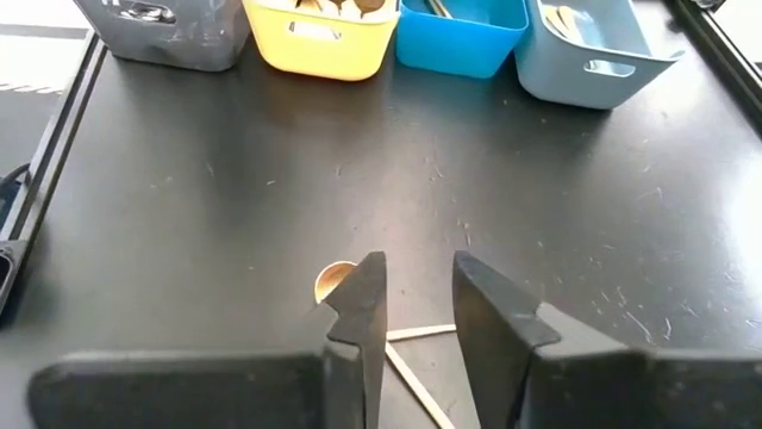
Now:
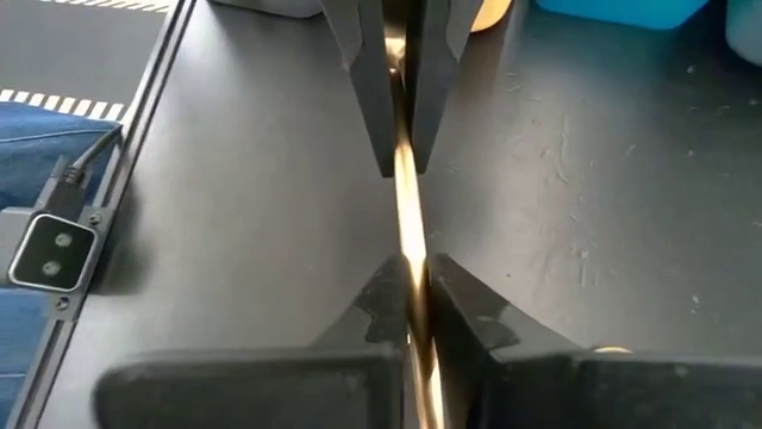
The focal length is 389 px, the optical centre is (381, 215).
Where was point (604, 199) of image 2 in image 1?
[471, 188]
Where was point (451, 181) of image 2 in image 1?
[360, 187]
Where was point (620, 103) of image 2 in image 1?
[468, 125]
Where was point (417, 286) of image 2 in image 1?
moved
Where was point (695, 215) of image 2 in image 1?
[529, 191]
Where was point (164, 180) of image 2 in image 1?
[84, 216]
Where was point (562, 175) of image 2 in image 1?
[440, 175]
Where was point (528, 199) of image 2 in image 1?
[420, 194]
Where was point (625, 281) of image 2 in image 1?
[497, 240]
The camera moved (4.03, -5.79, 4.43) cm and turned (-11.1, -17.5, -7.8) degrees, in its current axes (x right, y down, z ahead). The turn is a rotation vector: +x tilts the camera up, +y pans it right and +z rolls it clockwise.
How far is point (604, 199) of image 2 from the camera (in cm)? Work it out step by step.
Same point in image 1: (471, 188)
Lens distortion: small
With the camera's turn undone = (471, 188) rotated by (11.1, 17.5, 7.8) degrees = (625, 125)
Parallax in y = 125 − 199 = -74 px
Pixels from centre = 125 − 215 = -90 px
Depth = (focal length × move down − pixels from centre × move ahead) ÷ parallax = (389 × (-5.79) − (-90) × 4.43) ÷ (-74) = (-2252.31 − (-398.7)) ÷ (-74) = -1853.61 ÷ (-74) = 25.0 cm
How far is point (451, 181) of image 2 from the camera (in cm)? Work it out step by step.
Same point in image 1: (360, 187)
Lens distortion: small
With the camera's turn undone = (360, 187) rotated by (11.1, 17.5, 7.8) degrees = (492, 112)
Parallax in y = 112 − 181 = -69 px
Pixels from centre = 112 − 215 = -103 px
Depth = (focal length × move down − pixels from centre × move ahead) ÷ parallax = (389 × (-5.79) − (-103) × 4.43) ÷ (-69) = (-2252.31 − (-456.29)) ÷ (-69) = -1796.02 ÷ (-69) = 26.0 cm
